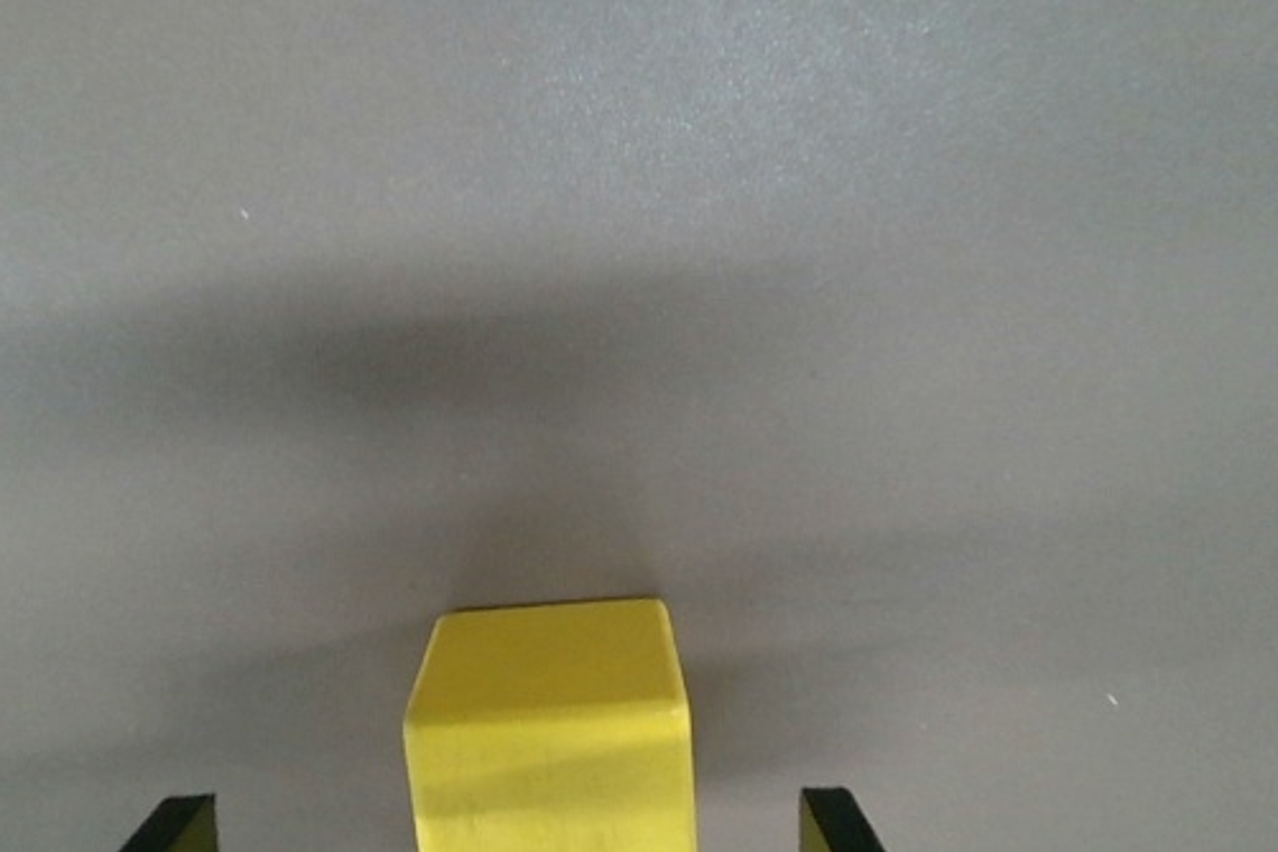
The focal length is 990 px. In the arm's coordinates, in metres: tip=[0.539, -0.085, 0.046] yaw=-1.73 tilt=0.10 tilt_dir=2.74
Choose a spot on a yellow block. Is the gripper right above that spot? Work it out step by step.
Yellow block: at (549, 746)
Spot straight below the gripper: (513, 783)
Offset right in the image ≈ 0.007 m
Offset up in the image ≈ 0.007 m
Image right, in the arm's axes = (cos(yaw), sin(yaw)) = (cos(-1.73), sin(-1.73)) = (-0.159, -0.987)
Image up, in the arm's axes = (-sin(yaw), cos(yaw)) = (0.987, -0.159)
Move = offset right × image right + offset up × image up = 0.007 × (-0.159, -0.987) + 0.007 × (0.987, -0.159) = (0.006, -0.008) m
Goal = tip + move = (0.539, -0.085) + (0.006, -0.008) = (0.545, -0.093) m
Length of the move = √(0.006² + (-0.008)²) = 0.010 m
Lined up (within 0.02 m)? 0.010 < 0.02, so yes
